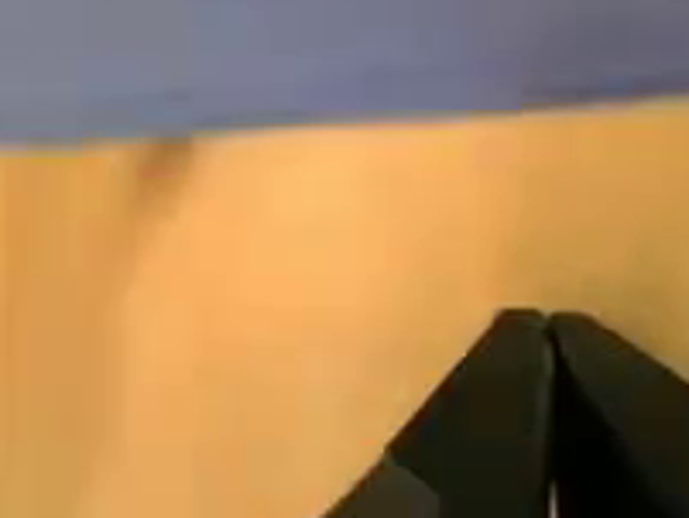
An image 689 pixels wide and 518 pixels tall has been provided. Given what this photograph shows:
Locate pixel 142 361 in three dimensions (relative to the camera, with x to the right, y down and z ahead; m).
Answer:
(-0.022, 0.011, 0.126)

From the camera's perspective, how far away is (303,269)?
0.389 ft

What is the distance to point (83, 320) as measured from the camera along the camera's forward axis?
12.9 centimetres

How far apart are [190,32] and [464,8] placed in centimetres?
3.2

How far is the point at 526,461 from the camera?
7.1 centimetres

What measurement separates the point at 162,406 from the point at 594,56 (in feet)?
0.20

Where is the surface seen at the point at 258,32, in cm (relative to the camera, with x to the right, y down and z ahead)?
(-0.9, -2.5, 12.1)

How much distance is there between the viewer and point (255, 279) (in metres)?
0.12

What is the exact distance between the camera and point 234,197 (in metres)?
0.12

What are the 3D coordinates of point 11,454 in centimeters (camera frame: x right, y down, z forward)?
(-3.7, 2.2, 13.2)

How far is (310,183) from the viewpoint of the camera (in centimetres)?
11.8

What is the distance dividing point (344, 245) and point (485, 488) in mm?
52

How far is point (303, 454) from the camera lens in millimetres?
119

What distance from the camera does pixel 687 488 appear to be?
0.223ft

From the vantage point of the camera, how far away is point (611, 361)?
0.288ft

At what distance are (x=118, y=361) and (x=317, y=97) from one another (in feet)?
0.12
